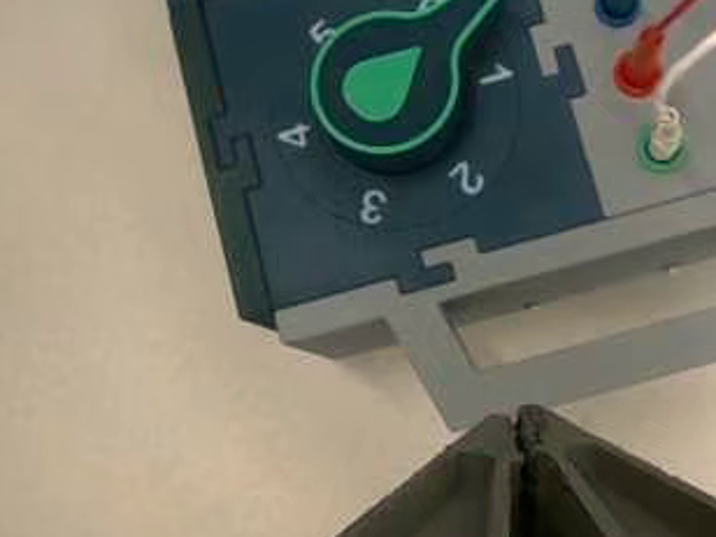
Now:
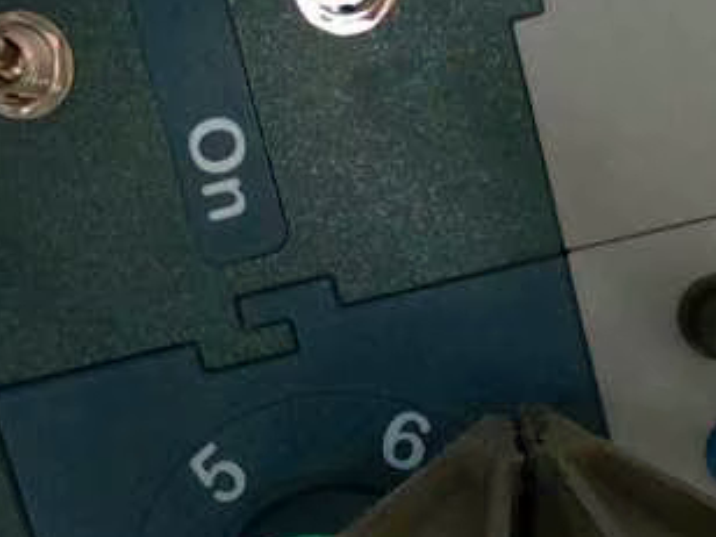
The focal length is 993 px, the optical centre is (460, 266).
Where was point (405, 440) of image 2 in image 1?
[429, 6]
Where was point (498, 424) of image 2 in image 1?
on the gripper
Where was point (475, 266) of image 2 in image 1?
out of view
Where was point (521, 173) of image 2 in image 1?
out of view
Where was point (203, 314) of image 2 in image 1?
out of view
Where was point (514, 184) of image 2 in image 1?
out of view
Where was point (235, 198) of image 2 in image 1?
out of view
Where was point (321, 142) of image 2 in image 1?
out of view
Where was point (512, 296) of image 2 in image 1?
out of view
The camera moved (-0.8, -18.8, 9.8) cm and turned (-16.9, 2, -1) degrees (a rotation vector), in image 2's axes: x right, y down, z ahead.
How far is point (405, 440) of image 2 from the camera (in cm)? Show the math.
In image 1: (429, 6)
Lens distortion: small
Corrected for the turn = (429, 6) rotated by (16.9, -2, 1) degrees = (395, -346)
Shift in y = -346 - 440 = -786 px
Pixels from centre = -346 - 266 = -612 px
Depth = (focal length · move down - pixels from centre · move ahead) / shift = (993 · (-18.8) - (-612) · 9.8) / (-786) = (-18668.4 - (-5997.6)) / (-786) = -12670.8 / (-786) = 16.1 cm
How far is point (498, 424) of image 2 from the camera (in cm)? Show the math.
In image 1: it moves with the camera, so can't triangulate
Depth by eye ≈ 13.1 cm
